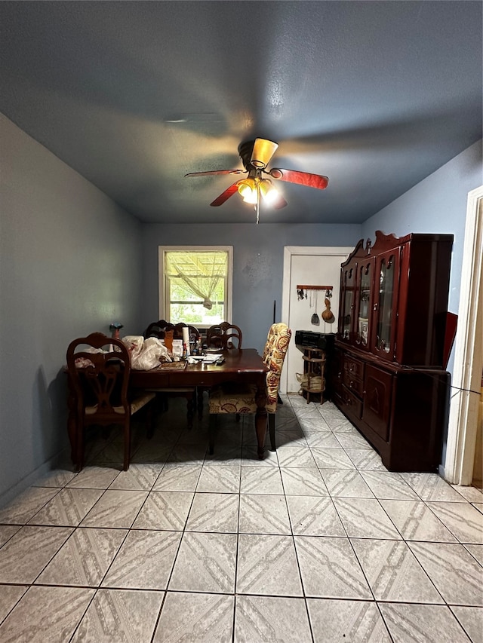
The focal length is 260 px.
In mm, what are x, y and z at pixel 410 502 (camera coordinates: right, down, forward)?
(1099, 1175, 1678)

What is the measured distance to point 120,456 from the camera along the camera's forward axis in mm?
2164

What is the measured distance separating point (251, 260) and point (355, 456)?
102 inches

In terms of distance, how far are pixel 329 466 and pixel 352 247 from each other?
276 centimetres

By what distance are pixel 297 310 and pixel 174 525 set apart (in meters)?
2.80

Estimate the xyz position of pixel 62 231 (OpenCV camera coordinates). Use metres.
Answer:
(-1.43, -0.72, 2.06)

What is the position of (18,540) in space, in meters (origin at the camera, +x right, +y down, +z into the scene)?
(-1.17, 1.15, 1.36)

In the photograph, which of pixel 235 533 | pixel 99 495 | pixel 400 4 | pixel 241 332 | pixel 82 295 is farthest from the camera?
pixel 241 332

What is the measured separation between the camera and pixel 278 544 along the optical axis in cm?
135

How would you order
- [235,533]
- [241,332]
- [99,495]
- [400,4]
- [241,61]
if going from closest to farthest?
[400,4]
[241,61]
[235,533]
[99,495]
[241,332]

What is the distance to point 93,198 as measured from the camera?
2.46m

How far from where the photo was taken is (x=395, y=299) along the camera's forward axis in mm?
2059

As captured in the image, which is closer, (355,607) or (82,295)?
(355,607)

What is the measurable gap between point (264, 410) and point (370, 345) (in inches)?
46.6

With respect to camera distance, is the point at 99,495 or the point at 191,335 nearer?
the point at 99,495

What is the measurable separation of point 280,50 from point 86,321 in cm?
238

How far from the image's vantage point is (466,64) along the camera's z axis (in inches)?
44.9

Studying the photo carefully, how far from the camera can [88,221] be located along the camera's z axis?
7.91 ft

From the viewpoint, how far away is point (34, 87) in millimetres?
1326

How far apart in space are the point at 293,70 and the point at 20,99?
1.45 m

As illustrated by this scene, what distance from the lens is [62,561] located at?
4.09 feet

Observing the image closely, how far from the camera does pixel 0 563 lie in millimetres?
1243
